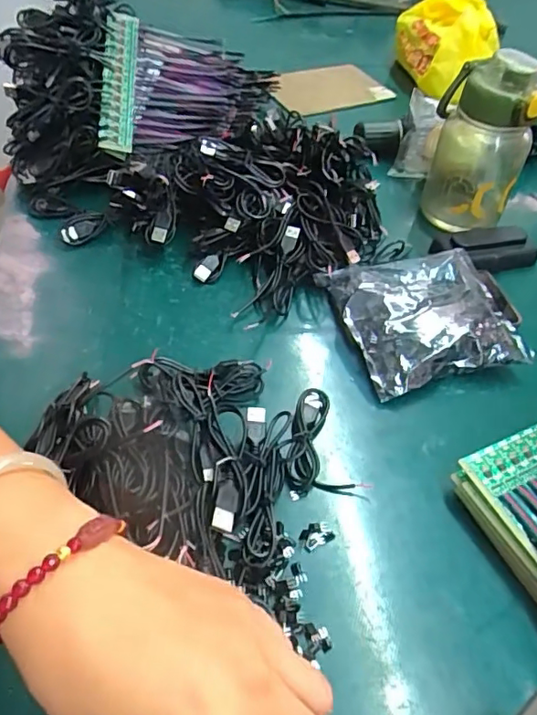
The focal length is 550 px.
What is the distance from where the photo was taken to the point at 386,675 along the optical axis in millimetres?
310

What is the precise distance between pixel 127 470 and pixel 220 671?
15.4cm

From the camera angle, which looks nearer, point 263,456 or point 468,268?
point 263,456

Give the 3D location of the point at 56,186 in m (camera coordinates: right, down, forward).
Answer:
(-0.215, -0.173, 0.554)

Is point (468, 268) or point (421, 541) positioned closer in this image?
point (421, 541)

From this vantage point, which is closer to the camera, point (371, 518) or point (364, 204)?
point (371, 518)

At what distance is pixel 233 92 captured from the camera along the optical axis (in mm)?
623

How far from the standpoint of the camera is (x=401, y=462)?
0.399m

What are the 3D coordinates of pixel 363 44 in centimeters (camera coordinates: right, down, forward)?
(17.0, -56.5, 97.1)

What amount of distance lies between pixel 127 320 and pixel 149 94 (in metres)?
0.277

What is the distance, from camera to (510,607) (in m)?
0.338

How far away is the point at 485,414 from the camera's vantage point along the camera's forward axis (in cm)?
43.7

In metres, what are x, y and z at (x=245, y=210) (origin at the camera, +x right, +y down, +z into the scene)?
(-0.022, -0.138, 0.510)

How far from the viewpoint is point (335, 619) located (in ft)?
1.066

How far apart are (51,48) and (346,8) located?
0.627 m

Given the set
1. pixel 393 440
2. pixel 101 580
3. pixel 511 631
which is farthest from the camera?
pixel 393 440

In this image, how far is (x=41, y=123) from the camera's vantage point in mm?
534

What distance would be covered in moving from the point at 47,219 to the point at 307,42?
0.732 metres

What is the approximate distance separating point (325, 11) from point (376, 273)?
0.704m

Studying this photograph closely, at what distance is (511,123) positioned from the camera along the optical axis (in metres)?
0.492

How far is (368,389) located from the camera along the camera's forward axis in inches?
17.49

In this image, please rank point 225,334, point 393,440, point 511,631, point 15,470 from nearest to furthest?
point 15,470, point 511,631, point 393,440, point 225,334

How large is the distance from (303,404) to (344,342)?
85 mm
